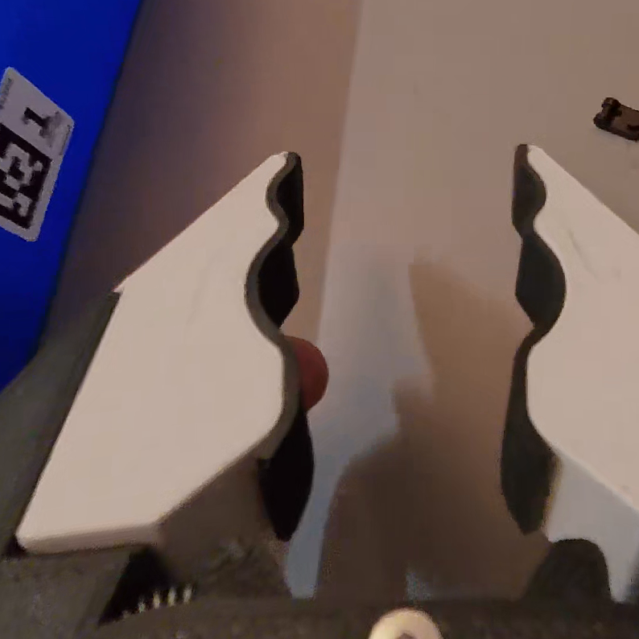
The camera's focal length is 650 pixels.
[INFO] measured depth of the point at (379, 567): 16 centimetres
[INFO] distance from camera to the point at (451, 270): 17 centimetres
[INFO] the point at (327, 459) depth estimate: 17 centimetres
